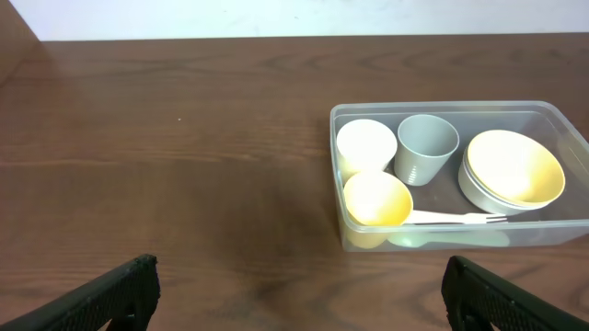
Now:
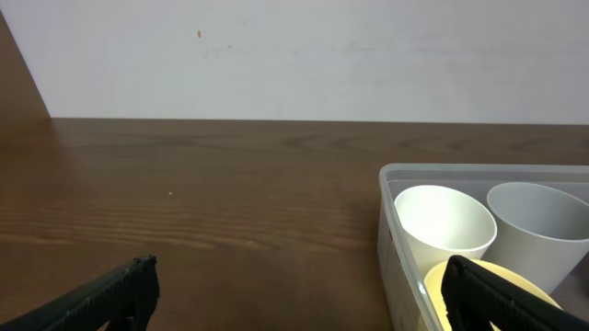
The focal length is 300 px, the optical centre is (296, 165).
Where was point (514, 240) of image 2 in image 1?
[407, 155]
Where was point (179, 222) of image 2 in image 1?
[192, 143]
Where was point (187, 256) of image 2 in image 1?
[204, 168]
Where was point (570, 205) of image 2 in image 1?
[448, 131]
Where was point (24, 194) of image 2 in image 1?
[63, 126]
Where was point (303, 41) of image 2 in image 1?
out of view
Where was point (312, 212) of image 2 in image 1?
[288, 130]
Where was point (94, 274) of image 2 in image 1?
[145, 184]
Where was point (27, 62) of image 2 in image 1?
out of view
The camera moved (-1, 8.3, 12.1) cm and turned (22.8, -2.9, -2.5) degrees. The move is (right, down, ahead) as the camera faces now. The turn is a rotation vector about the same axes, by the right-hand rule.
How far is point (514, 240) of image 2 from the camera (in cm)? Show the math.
Same point in image 1: (407, 155)
Lens distortion: small
Without the rotation = (407, 155) rotated by (-22.8, 2.9, 2.5) degrees = (431, 287)
Shift in x = 431 - 514 = -83 px
Pixels from centre = 431 - 296 = 135 px
Depth = (focal length × move right - pixels from centre × move ahead) / shift = (300 × (-1) - 135 × 12.1) / (-83) = (-300 - 1633.5) / (-83) = -1933.5 / (-83) = 23.3 cm
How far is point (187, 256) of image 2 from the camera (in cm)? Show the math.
Same point in image 1: (204, 168)
Lens distortion: small
Without the rotation = (204, 168) rotated by (-22.8, 2.9, 2.5) degrees = (211, 289)
Shift in y = 289 - 256 = 33 px
Pixels from centre = 289 - 165 = 124 px
Depth = (focal length × move down - pixels from centre × move ahead) / shift = (300 × 8.3 - 124 × 12.1) / 33 = (2490 - 1500.4) / 33 = 989.6 / 33 = 30.0 cm
